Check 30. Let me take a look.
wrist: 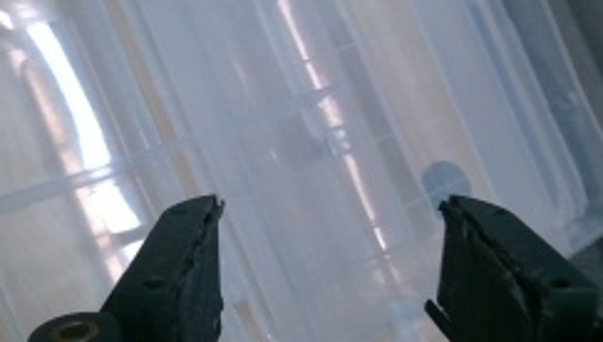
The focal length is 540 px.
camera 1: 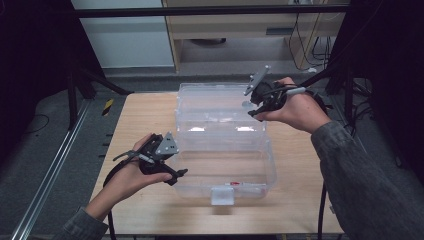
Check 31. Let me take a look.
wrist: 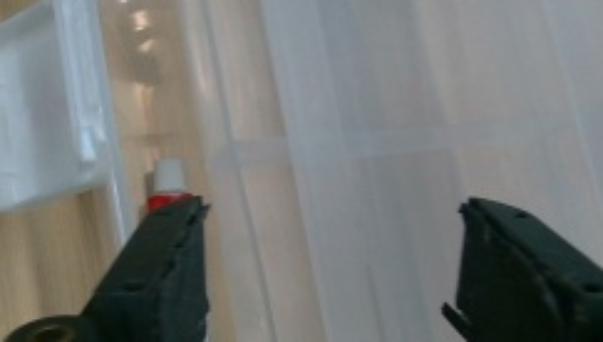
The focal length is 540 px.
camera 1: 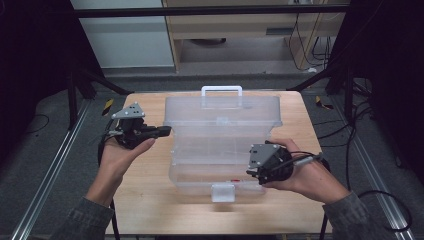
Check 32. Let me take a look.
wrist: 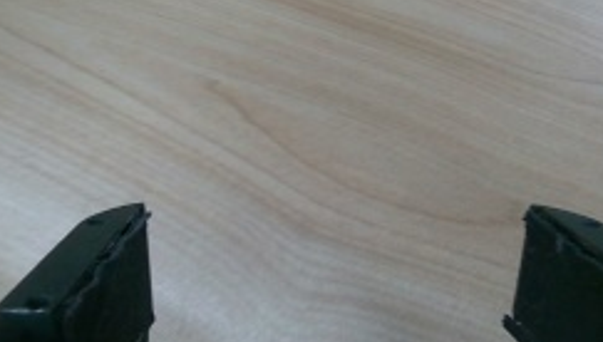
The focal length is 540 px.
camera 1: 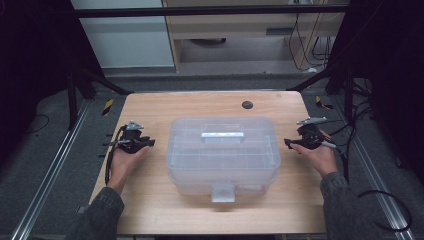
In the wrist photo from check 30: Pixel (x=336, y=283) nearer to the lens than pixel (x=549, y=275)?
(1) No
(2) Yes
(1)

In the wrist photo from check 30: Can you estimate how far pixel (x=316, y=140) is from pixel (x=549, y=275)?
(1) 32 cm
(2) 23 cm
(1)

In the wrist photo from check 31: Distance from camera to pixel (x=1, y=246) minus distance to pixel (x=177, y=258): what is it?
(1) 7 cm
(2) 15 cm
(2)

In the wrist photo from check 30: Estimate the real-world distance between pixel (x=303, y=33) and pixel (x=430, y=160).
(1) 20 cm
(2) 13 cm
(2)

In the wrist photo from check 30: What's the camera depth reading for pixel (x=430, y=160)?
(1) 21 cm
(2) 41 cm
(2)

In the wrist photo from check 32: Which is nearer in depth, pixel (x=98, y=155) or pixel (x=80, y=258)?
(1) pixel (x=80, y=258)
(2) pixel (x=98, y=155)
(1)

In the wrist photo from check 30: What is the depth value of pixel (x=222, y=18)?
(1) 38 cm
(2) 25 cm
(1)

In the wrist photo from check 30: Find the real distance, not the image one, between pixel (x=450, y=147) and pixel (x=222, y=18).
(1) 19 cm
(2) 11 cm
(1)

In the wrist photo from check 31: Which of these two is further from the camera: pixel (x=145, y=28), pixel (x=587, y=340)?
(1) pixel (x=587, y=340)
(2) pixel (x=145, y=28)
(2)

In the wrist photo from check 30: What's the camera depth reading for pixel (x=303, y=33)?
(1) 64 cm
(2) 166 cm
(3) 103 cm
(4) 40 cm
(4)

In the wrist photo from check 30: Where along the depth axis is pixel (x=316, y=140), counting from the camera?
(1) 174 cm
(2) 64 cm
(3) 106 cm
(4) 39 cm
(4)

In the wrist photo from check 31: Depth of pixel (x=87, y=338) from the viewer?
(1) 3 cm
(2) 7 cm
(2)

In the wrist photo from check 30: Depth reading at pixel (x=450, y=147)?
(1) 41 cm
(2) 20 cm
(1)

